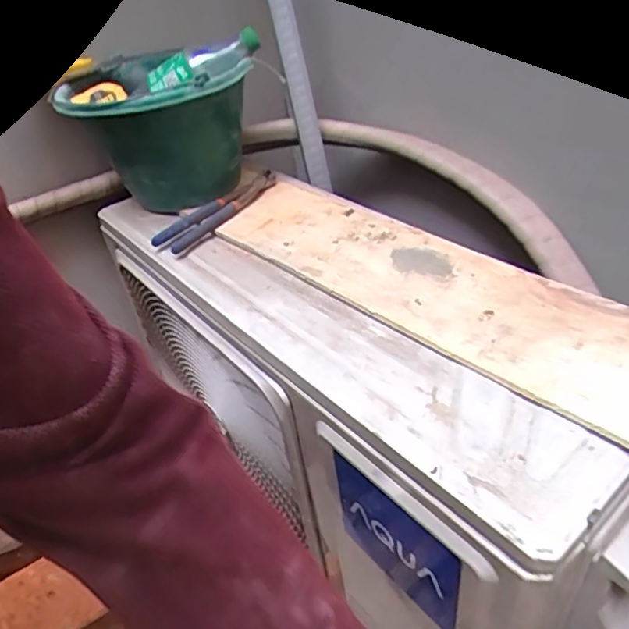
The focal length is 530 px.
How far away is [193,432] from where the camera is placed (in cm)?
24.9

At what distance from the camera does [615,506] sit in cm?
40.2

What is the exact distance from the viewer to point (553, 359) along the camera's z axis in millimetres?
463

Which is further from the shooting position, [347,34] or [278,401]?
[347,34]

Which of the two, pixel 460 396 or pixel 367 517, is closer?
pixel 460 396

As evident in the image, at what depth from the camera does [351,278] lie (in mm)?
588

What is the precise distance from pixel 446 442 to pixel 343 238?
0.989 ft

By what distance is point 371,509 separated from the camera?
500 mm

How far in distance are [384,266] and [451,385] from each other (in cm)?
17.8

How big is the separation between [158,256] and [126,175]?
5.33 inches

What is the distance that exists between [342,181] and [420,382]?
52.7cm

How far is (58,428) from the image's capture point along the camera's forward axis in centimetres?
21.6

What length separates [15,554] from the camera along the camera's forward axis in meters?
0.715

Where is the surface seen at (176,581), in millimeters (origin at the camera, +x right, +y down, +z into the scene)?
(-62, 120, 238)

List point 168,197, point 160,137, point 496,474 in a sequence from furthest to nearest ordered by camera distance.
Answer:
point 168,197 > point 160,137 > point 496,474

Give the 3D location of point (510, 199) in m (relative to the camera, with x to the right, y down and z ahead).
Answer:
(0.287, -0.168, 0.775)

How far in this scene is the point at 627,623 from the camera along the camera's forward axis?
0.475m

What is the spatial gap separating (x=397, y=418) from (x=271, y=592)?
0.742 ft

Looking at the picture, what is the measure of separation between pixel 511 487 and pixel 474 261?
268mm

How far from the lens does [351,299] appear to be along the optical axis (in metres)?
0.568

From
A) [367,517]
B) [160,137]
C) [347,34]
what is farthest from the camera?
[347,34]

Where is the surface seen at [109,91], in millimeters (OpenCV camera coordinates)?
(-265, -288, 685)

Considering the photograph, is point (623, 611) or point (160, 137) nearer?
point (623, 611)
